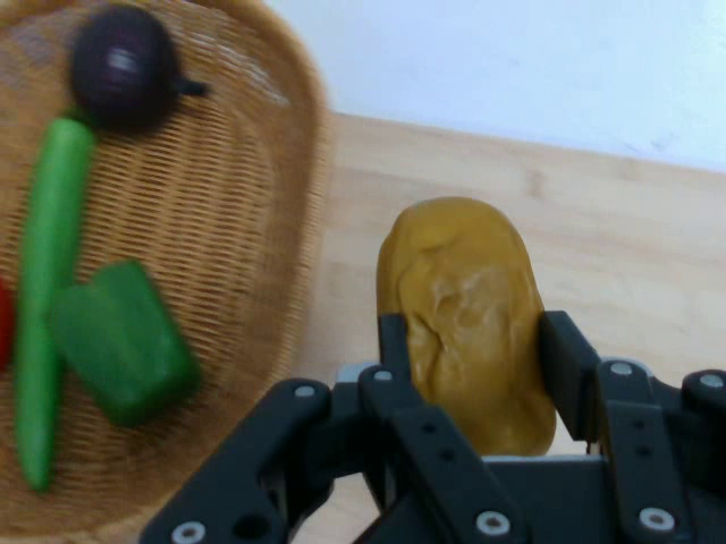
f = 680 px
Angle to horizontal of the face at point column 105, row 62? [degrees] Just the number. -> 30
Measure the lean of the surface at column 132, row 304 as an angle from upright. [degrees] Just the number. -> 81
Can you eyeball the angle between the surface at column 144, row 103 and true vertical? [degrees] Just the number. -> 15
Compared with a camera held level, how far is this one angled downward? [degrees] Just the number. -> 67
